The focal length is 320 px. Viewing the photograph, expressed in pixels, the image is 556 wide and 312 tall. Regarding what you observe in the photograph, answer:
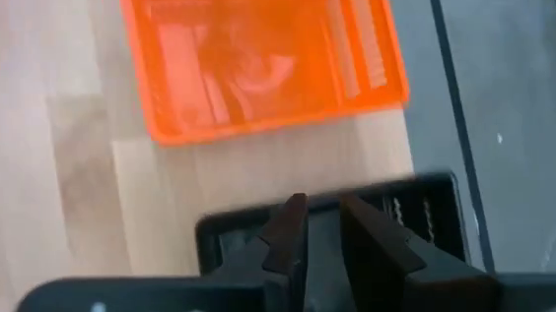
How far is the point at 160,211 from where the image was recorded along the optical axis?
34.3cm

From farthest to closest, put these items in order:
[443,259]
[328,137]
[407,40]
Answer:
[407,40] → [328,137] → [443,259]

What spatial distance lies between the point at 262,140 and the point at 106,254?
0.669ft

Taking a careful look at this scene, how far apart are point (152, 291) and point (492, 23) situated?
2090mm

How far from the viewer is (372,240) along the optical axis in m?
0.073

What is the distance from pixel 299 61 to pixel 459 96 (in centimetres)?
142.5

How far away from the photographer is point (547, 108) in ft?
5.673

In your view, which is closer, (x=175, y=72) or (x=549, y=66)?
(x=175, y=72)

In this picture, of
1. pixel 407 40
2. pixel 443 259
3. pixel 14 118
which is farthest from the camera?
pixel 407 40

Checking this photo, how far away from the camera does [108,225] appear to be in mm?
324

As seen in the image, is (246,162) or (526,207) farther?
(526,207)

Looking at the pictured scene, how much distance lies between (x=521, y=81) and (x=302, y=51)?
185.5cm

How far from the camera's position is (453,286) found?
4.3cm

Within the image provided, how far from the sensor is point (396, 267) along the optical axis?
2.40 inches

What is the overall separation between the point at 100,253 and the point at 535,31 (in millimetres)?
2328

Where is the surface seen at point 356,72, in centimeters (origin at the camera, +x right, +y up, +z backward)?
(9.2, 9.8, -37.0)

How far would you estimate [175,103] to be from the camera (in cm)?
32.5

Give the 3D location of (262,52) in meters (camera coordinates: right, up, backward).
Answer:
(-0.017, 0.116, -0.361)

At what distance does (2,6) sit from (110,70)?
10.1 cm

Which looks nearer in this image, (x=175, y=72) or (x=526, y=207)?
(x=175, y=72)

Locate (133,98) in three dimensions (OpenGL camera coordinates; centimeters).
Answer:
(-15.1, 6.0, -34.2)

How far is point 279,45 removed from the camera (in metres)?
0.368

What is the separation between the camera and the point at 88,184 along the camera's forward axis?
32.1 cm
